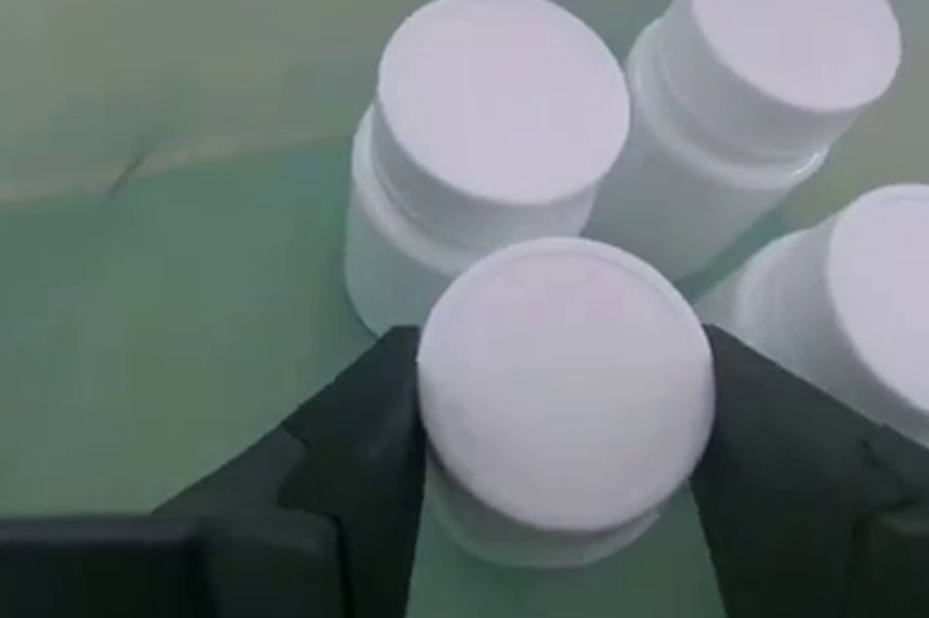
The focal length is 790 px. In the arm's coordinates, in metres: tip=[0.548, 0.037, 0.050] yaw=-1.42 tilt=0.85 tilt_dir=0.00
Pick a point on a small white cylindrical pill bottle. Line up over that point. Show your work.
Small white cylindrical pill bottle: at (563, 396)
Where the gripper would land: (542, 391)
Error right in the image ≈ -0.002 m
Error up in the image ≈ -0.006 m
Image right, in the arm's axes = (cos(yaw), sin(yaw)) = (cos(-1.42), sin(-1.42)) = (0.150, -0.989)
Image up, in the arm's axes = (-sin(yaw), cos(yaw)) = (0.989, 0.150)
Move = error right * image right + error up * image up = -0.002 * (0.150, -0.989) + (-0.006) * (0.989, 0.150) = (-0.006, 0.001) m
New position = tip + move = (0.548, 0.037) + (-0.006, 0.001) = (0.542, 0.038) m
Distance to move = sqrt((-0.006)^2 + 0.001^2) = 0.006 m
Lined up before moving (within 0.02 m)? 0.006 < 0.02, so yes
